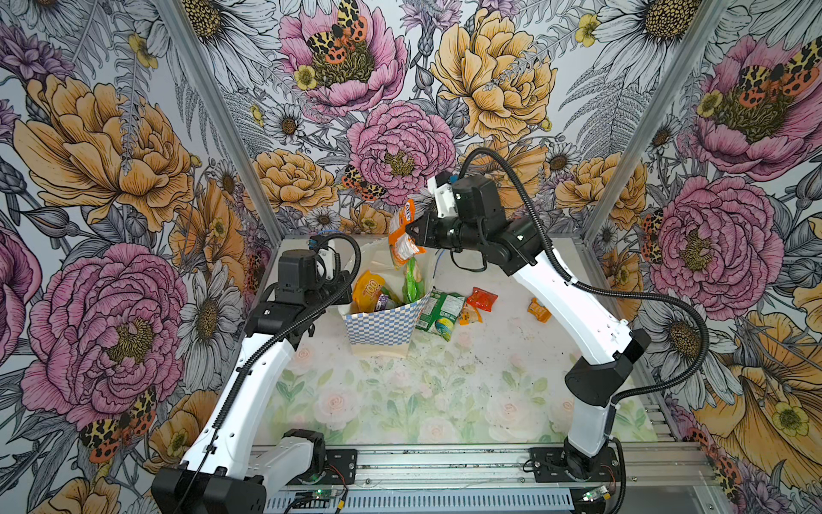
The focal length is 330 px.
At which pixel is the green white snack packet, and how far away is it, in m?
(439, 312), 0.985 m
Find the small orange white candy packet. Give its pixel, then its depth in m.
(469, 314), 0.991 m
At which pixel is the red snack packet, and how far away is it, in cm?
(483, 300), 101.2 cm
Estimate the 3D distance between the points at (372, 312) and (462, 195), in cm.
32.9
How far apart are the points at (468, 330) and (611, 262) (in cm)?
59.4
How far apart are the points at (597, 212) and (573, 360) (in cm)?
56.0
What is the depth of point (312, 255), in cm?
56.3
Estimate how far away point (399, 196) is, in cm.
113.0
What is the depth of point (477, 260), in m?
1.168
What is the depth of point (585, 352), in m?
0.491
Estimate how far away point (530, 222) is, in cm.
50.5
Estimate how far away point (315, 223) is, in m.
1.225
